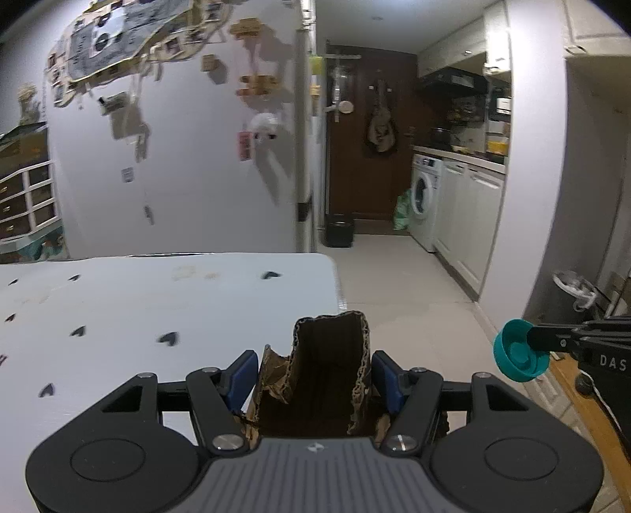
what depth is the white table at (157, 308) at Its depth is about 37.7 cm.
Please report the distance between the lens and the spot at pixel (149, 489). Its depth is about 4.0 cm.
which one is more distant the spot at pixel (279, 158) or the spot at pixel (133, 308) The spot at pixel (279, 158), by depth.
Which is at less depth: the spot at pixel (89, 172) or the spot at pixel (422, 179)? The spot at pixel (89, 172) is closest.
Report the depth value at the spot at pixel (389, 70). I'd say 235.8 cm.
